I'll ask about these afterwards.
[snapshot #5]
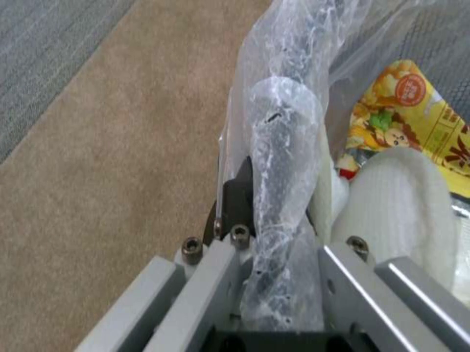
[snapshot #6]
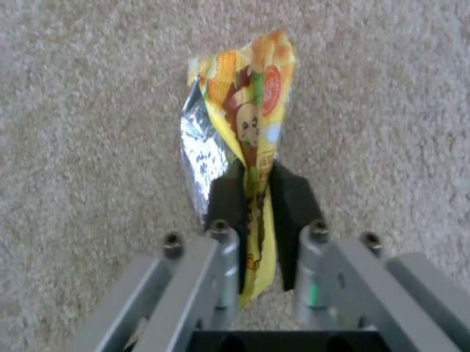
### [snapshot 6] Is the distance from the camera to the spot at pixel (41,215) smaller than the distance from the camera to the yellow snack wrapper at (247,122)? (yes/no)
No

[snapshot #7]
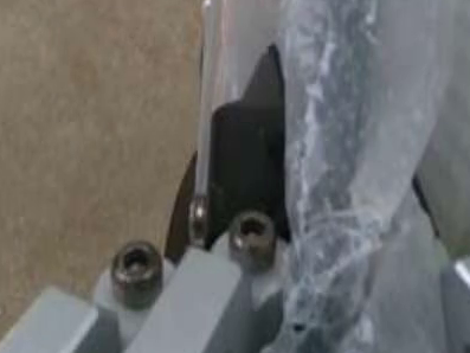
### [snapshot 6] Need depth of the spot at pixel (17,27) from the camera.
Close to 6.5 inches.

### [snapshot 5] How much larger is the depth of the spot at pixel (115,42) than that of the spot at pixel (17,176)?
That's about 6.9 inches.

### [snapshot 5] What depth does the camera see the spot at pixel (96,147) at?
Roughly 18.1 inches.

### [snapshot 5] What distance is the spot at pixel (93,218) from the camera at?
15.8 inches.

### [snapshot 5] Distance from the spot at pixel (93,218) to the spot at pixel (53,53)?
Around 14.1 inches.

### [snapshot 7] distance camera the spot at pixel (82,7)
Approximately 19.2 inches.

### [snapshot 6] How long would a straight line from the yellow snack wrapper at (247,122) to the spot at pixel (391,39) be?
About 4.6 inches apart.

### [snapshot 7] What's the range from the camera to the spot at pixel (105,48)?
18.8 inches.

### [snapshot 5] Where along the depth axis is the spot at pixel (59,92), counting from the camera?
Estimated at 19.9 inches.

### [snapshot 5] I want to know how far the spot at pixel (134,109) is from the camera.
It's 20.1 inches away.

